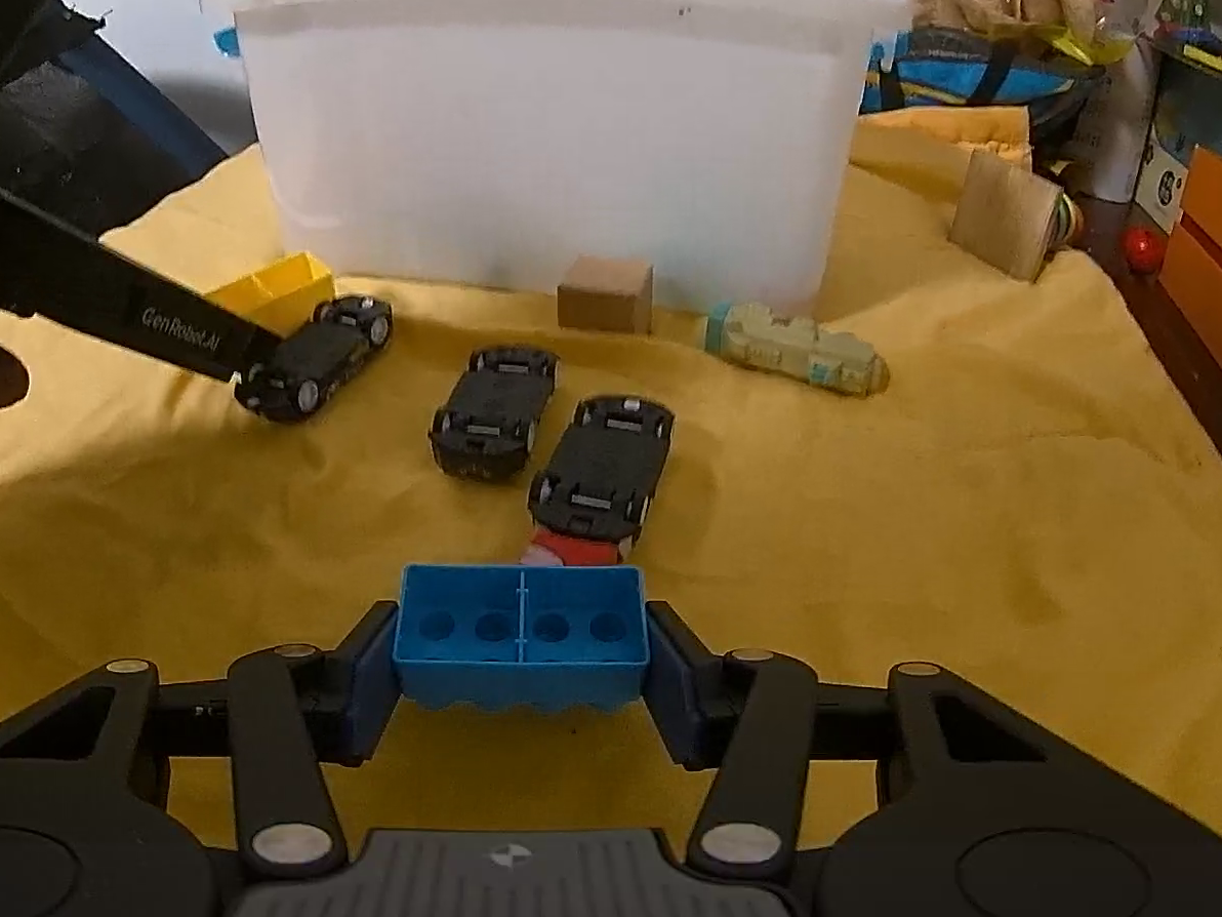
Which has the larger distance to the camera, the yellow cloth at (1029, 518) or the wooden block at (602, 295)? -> The wooden block.
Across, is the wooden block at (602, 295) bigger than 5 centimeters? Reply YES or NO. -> NO.
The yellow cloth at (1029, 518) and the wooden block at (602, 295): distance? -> Approximately 0.164 meters.
